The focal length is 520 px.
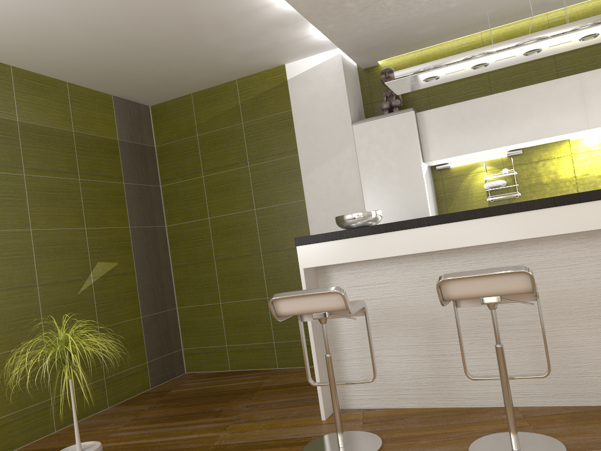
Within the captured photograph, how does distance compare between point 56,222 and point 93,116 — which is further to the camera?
point 93,116

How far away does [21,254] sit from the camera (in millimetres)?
3772

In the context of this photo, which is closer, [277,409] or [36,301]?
[277,409]

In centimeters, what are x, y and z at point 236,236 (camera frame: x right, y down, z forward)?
(-62, 10, 498)

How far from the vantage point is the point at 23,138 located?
3942 millimetres

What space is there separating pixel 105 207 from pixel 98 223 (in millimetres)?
181

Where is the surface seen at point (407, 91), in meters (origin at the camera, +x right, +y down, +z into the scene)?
(0.71, -0.88, 3.43)

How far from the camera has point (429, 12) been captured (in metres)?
3.89

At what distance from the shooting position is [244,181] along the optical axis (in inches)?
194

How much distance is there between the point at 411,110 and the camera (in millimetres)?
4293

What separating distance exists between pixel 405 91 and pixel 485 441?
2.14m

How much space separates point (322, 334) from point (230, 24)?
7.55ft

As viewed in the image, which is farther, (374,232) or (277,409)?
(277,409)

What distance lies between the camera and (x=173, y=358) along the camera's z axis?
510 cm

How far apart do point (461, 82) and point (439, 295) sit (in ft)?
9.46

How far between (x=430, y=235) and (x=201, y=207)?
111 inches

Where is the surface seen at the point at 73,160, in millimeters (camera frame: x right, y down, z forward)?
(-1897, -546, 4342)

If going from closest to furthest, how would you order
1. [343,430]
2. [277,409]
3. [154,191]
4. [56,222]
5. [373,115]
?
[343,430] < [277,409] < [56,222] < [373,115] < [154,191]

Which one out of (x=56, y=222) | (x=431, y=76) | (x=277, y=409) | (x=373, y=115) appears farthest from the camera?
(x=373, y=115)

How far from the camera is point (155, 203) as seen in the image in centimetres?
521

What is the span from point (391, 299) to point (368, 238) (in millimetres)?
447

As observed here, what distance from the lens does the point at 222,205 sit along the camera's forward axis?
16.5 ft

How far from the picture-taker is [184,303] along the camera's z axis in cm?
524
